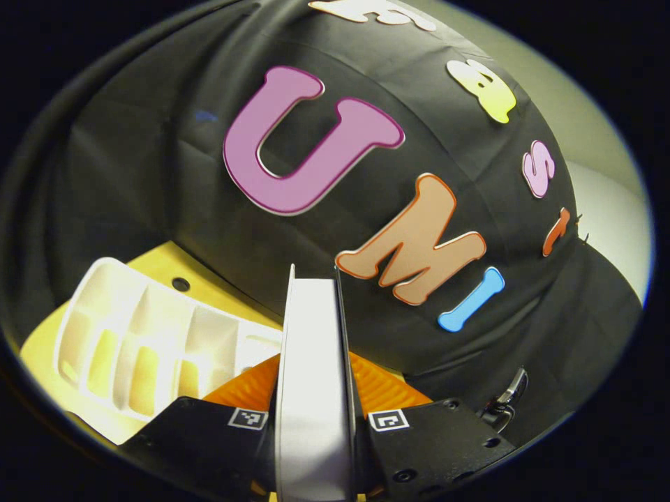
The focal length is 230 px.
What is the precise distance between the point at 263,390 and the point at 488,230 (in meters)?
0.56

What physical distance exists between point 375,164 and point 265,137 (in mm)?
204

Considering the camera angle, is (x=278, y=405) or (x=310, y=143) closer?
(x=278, y=405)

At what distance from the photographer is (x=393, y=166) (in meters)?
0.35

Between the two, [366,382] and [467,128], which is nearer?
[366,382]

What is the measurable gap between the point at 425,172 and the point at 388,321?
0.44m

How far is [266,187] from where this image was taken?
1.239 feet

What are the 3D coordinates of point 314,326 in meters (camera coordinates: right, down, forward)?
(-0.012, 0.052, 0.129)

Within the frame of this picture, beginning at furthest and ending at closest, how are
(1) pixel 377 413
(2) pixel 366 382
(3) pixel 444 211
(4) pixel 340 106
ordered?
(3) pixel 444 211, (4) pixel 340 106, (2) pixel 366 382, (1) pixel 377 413

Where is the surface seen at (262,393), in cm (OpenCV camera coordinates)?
(-3.3, 7.7, 8.1)

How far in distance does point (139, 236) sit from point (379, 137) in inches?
24.52

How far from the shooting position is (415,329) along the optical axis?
0.62 meters

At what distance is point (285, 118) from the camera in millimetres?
325

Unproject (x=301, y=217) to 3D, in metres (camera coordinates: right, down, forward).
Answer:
(-0.062, -0.069, 0.403)

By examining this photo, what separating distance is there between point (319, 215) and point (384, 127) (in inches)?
8.12

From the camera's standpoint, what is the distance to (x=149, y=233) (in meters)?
0.44

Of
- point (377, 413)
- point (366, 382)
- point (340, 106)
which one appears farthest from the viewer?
point (340, 106)

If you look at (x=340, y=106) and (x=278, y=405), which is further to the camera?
(x=340, y=106)

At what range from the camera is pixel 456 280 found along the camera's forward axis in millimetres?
519

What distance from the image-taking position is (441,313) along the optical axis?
23.39 inches

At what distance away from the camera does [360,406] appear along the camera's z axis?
0.07m

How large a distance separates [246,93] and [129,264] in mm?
522

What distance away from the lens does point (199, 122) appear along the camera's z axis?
321mm
